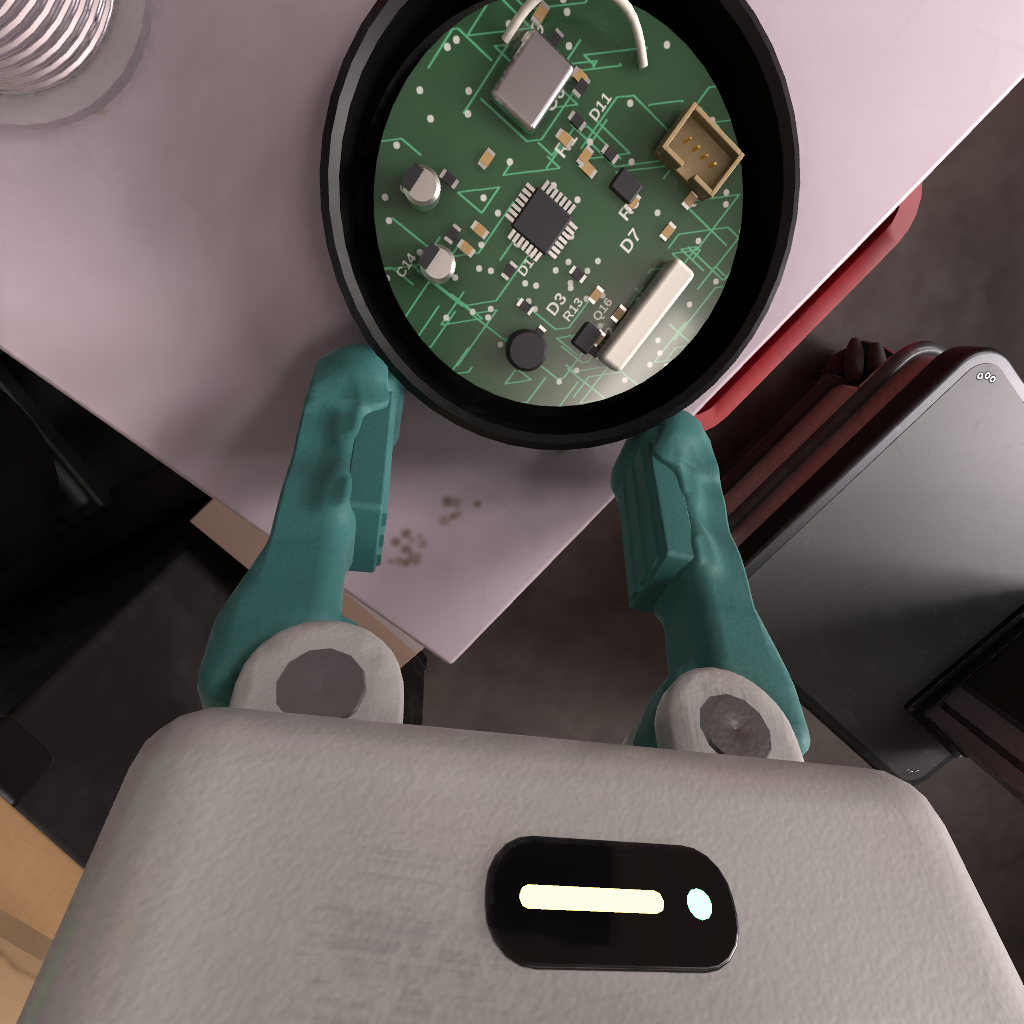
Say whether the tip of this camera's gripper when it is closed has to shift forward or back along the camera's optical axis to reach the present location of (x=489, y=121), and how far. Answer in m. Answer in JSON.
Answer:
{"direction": "back", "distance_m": 0.024}

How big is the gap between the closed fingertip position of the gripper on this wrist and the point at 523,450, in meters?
0.013

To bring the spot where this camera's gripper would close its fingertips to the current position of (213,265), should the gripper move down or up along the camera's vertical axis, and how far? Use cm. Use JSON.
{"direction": "up", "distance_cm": 3.0}

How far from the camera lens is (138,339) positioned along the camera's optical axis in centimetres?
11.7

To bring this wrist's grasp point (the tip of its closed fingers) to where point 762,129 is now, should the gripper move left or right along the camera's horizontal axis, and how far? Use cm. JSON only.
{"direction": "right", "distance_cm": 4.4}

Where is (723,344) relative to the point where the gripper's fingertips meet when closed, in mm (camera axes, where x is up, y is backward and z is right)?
(14, 9, 40)

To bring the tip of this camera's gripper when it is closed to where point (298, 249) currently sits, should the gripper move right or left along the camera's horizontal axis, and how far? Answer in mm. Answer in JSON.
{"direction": "left", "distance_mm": 43}

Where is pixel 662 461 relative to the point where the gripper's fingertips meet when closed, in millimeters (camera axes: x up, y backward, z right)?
(-9, 11, 28)

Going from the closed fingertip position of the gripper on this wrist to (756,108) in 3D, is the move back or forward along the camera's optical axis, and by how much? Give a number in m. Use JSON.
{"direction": "back", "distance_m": 0.019}

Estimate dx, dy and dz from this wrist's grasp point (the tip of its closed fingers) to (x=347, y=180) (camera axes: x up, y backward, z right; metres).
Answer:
(0.039, 0.021, -0.029)

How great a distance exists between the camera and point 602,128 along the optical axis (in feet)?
0.329

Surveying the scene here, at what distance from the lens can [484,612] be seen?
0.478ft

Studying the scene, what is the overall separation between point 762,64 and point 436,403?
78 millimetres

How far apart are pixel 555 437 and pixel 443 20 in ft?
0.244

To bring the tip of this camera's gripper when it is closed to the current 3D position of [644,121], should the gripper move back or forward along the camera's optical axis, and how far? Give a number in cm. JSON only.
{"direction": "back", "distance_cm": 2.1}

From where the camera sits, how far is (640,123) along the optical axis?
0.101 meters

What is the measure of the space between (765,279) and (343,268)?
0.076 meters

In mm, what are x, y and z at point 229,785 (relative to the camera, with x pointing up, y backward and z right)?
(-20, -42, -20)

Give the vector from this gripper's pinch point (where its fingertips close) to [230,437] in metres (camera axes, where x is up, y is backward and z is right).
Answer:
(-0.002, -0.003, -0.061)

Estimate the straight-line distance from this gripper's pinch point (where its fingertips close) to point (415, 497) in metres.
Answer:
0.030
